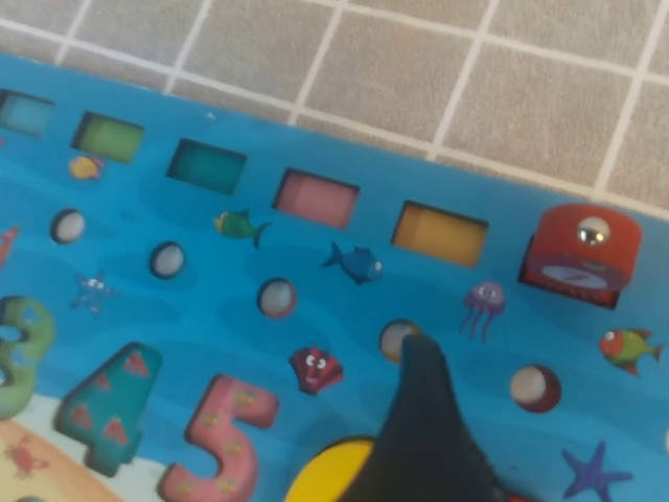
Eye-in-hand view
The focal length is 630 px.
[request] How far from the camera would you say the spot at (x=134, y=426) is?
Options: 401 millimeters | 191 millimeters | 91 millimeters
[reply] 191 millimeters
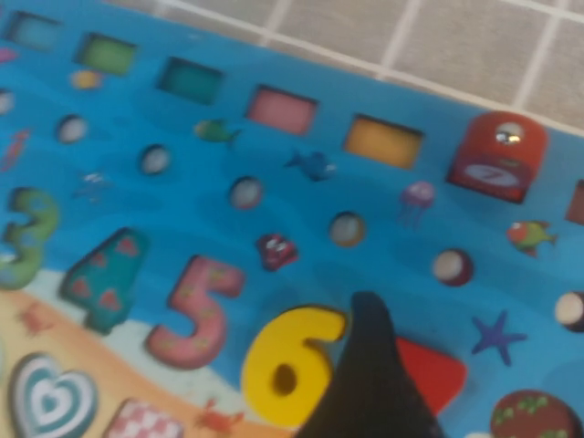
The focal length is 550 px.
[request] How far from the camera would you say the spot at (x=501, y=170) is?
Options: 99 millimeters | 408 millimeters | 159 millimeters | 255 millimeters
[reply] 159 millimeters
